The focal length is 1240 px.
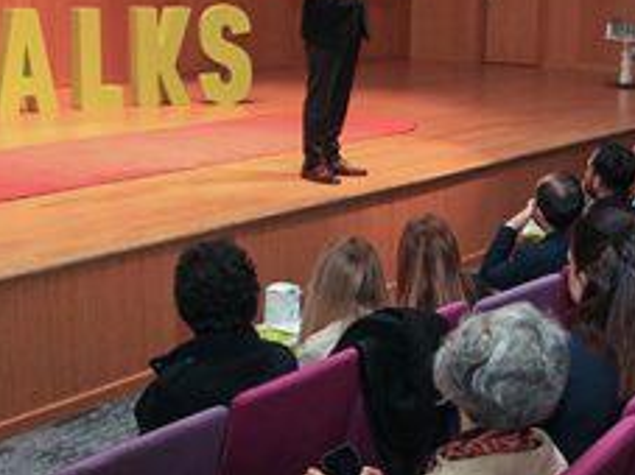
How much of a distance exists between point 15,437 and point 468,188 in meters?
3.10

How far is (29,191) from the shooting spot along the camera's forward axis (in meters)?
5.67

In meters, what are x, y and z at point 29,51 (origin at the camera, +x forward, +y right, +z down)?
(8.38, -1.88, -1.23)

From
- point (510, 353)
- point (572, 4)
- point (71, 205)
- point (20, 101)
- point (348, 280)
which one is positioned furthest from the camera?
point (572, 4)

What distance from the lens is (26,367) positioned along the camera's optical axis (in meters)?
4.22

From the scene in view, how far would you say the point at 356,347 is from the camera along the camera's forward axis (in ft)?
8.58

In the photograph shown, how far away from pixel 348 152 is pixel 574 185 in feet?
9.80

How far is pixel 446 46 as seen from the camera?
1301 cm

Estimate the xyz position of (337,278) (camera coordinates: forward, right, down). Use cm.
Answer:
(310, 5, 10)

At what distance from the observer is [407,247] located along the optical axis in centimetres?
323

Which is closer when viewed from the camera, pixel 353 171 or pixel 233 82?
pixel 353 171

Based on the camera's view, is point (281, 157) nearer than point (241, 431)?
No

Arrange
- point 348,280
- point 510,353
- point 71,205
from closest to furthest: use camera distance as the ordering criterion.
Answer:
point 510,353, point 348,280, point 71,205

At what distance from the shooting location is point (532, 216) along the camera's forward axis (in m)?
4.61

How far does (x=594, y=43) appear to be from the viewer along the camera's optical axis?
1221 cm

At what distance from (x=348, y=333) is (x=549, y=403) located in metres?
0.84

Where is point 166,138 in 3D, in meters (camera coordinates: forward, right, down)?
(7.40, -0.87, -0.58)

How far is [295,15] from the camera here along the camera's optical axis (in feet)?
38.0

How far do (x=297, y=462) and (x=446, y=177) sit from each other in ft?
12.6

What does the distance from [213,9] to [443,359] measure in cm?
757

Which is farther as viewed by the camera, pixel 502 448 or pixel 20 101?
pixel 20 101

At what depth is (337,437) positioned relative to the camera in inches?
104

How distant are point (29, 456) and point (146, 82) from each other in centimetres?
525
